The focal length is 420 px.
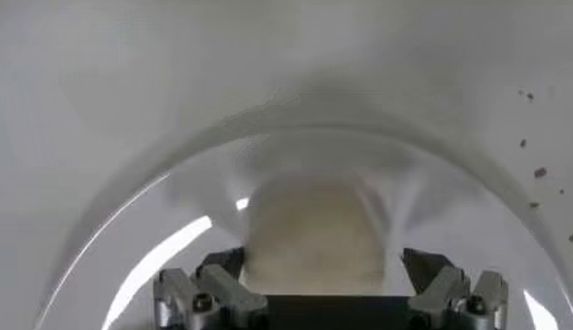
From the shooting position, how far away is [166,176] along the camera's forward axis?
0.763ft

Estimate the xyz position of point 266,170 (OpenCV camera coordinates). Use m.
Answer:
(-0.011, 0.003, 0.241)

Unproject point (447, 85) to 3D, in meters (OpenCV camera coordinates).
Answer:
(0.103, -0.051, 0.264)

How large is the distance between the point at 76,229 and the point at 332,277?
0.509ft

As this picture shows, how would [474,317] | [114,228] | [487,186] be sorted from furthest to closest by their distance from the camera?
[487,186], [114,228], [474,317]

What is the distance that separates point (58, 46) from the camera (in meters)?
0.262

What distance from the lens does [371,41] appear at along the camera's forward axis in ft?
0.868

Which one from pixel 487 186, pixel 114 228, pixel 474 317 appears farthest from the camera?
pixel 487 186

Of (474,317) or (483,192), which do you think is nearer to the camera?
(474,317)

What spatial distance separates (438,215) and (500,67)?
4.21 inches

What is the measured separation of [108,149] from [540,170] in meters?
0.272

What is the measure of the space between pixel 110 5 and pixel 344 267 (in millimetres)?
216

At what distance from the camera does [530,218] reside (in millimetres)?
259

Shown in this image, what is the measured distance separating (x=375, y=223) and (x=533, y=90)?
5.39 inches

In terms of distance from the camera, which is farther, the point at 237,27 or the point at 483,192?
the point at 237,27

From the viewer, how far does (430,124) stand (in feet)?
0.859

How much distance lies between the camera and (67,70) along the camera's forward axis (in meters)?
0.261

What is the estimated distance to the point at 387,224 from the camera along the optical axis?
0.818 feet

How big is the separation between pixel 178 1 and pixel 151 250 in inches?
6.01

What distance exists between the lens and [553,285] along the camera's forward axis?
0.240 meters

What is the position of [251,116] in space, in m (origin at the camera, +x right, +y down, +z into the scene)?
(-0.022, -0.030, 0.260)

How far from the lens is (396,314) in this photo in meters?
0.157

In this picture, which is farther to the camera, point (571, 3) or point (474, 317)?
point (571, 3)
